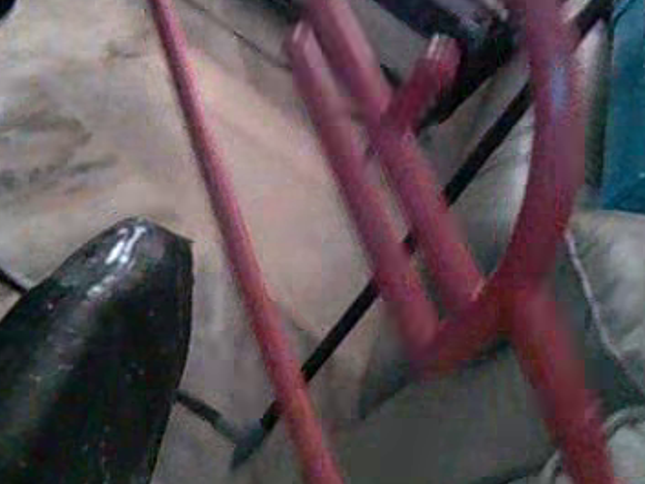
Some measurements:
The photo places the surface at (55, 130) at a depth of 37.6 inches.
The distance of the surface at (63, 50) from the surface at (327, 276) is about 18.7 inches.
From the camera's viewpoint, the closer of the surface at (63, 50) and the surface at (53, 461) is the surface at (53, 461).
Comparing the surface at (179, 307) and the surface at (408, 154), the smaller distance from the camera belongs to the surface at (179, 307).
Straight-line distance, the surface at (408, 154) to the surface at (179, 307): 2.3 inches.
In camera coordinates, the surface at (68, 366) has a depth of 2.7 inches.
